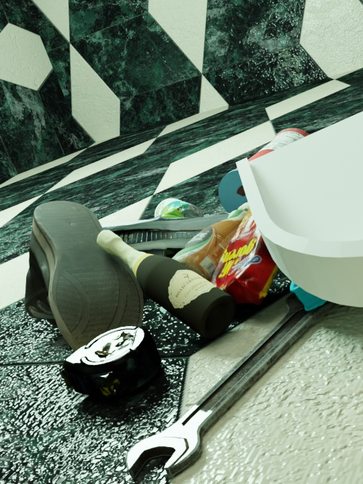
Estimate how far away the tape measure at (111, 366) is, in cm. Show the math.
Edge pixels: (66, 385), (152, 338)
True span across the line of sight ≈ 8.6 cm
Apparent span = √((152 − 66)² + (385 − 338)²) = 98 px
Focal length ≈ 620 px
Distance = focal length × true span ÷ apparent span = 620 × 8.6 ÷ 98 = 54.4 cm
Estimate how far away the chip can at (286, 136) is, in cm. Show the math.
Edge pixels: (299, 128), (225, 210)
True span across the line of sight ≈ 17.5 cm
Apparent span = √((299 − 225)² + (210 − 128)²) = 110 px
Distance = focal length × true span ÷ apparent span = 620 × 17.5 ÷ 110 = 98.6 cm
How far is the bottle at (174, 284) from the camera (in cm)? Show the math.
Edge pixels: (101, 231), (228, 326)
True span across the line of sight ≈ 15.8 cm
Apparent span = √((228 − 101)² + (326 − 231)²) = 159 px
Distance = focal length × true span ÷ apparent span = 620 × 15.8 ÷ 159 = 61.6 cm
